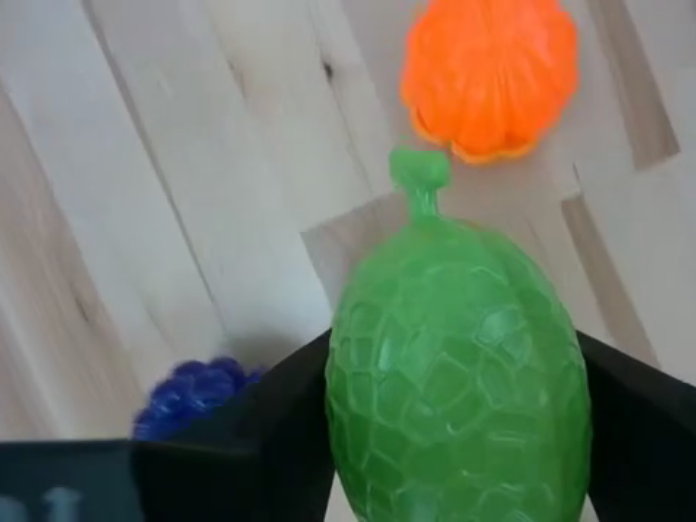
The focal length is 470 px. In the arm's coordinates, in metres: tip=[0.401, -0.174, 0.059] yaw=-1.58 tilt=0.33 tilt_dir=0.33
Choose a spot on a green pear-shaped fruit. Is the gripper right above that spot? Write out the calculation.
Green pear-shaped fruit: at (453, 380)
Spot straight below the gripper: (446, 347)
Error right in the picture ≈ 0.003 m
Error up in the picture ≈ 0.003 m
Picture right, in the arm's axes = (cos(yaw), sin(yaw)) = (cos(-1.58), sin(-1.58)) = (-0.009, -1.000)
Picture up, in the arm's axes = (-sin(yaw), cos(yaw)) = (1.000, -0.009)
Move = error right × picture right + error up × picture up = 0.003 × (-0.009, -1.000) + 0.003 × (1.000, -0.009) = (0.003, -0.003) m
New position = tip + move = (0.401, -0.174) + (0.003, -0.003) = (0.404, -0.177) m
Length of the move = √(0.003² + (-0.003)²) = 0.004 m
Lined up (within 0.02 m)? 0.004 < 0.02, so yes
